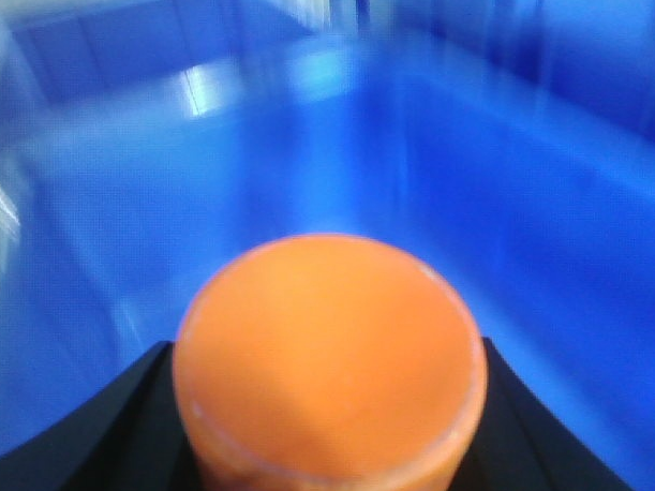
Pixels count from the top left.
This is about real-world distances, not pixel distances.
distance between pixel column 417, row 143 and pixel column 570, row 479 - 0.357 metres.
point-to-point distance pixel column 455, row 405–pixel column 350, row 477 - 0.017 metres.
pixel column 295, row 365 camera distance - 0.078 metres.
camera-to-pixel column 350, row 477 distance - 0.067 metres.
pixel column 455, row 405 depth (from camera) - 0.074 metres.
